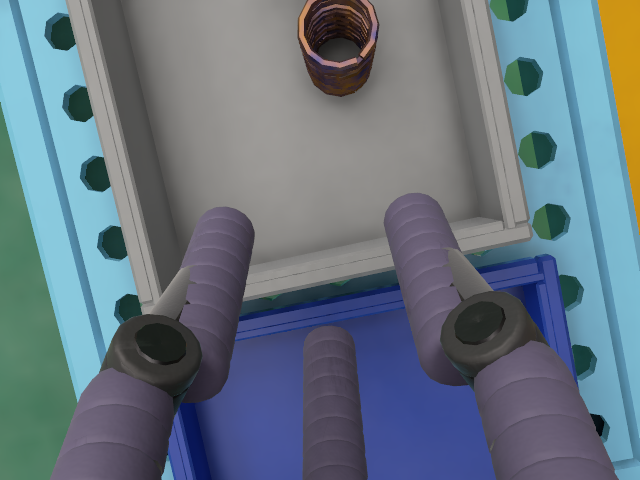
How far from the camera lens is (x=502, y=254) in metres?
0.232

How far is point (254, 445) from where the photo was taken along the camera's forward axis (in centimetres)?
23.7

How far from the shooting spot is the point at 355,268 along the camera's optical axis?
0.195 meters

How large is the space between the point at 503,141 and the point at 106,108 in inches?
5.37

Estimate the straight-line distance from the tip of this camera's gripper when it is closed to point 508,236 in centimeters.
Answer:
9.0

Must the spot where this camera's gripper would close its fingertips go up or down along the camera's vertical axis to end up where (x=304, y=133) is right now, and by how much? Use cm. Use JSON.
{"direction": "up", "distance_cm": 5.6}

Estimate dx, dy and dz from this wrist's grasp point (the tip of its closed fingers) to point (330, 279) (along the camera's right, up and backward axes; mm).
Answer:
(3, -1, -66)

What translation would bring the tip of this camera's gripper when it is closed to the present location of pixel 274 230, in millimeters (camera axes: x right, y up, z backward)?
(-19, 17, -100)

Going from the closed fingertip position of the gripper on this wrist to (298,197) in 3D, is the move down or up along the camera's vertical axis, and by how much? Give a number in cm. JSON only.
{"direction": "up", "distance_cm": 3.0}

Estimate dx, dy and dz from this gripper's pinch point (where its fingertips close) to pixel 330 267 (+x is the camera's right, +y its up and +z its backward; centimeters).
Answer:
(0.3, 0.4, -6.6)

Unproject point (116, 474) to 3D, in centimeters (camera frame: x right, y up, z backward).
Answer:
(-2.5, -2.8, -6.8)

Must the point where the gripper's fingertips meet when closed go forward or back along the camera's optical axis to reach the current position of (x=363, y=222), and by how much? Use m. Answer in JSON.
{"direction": "forward", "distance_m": 0.098}

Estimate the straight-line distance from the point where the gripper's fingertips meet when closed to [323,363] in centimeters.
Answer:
1.9

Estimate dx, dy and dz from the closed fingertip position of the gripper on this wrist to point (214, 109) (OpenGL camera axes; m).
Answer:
(-0.043, 0.066, -0.097)

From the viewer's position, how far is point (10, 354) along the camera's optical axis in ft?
2.313

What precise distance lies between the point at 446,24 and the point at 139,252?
5.58 inches

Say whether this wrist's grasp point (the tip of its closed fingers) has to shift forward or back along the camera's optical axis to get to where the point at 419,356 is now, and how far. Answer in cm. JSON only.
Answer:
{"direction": "back", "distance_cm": 3.6}

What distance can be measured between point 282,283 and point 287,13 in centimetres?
10.8

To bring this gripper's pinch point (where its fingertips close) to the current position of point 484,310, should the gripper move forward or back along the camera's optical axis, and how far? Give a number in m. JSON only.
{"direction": "back", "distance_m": 0.044}

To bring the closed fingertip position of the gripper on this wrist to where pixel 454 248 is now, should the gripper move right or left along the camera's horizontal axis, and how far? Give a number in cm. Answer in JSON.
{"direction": "right", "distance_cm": 2.5}
